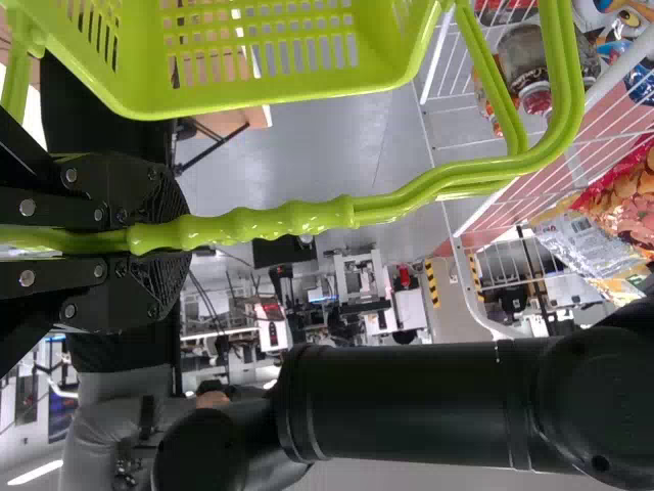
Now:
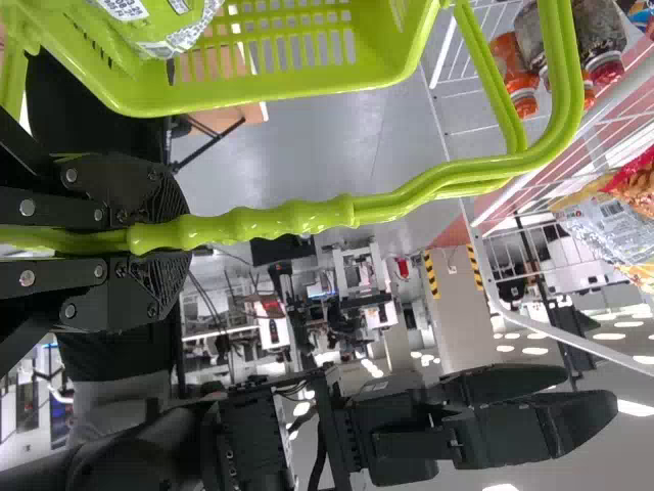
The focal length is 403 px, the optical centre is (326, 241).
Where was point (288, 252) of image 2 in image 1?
[289, 255]
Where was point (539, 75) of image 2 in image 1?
[518, 96]
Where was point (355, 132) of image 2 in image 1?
[357, 140]
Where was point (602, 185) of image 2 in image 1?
[572, 202]
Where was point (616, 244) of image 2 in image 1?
[586, 259]
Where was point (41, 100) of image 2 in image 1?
[53, 102]
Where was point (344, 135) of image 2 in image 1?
[347, 143]
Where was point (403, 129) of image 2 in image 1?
[405, 139]
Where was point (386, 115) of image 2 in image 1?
[389, 124]
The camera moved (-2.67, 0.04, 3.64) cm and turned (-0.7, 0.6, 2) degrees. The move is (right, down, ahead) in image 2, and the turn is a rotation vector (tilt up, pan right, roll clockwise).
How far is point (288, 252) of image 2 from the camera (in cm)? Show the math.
Match in image 1: (289, 255)
Lens distortion: small
With the camera's turn undone = (289, 255) rotated by (0.7, -0.6, -2) degrees = (285, 251)
Disparity in x = 285 − 288 = -3 px, too small to triangulate
Depth by eye ≈ 345.1 cm
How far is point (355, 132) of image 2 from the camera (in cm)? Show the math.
Match in image 1: (357, 140)
Lens distortion: small
With the camera's turn undone = (357, 140) rotated by (0.7, -0.6, -2) degrees = (349, 134)
Disparity in x = 349 − 355 = -6 px, too small to triangulate
Depth by eye ≈ 221.4 cm
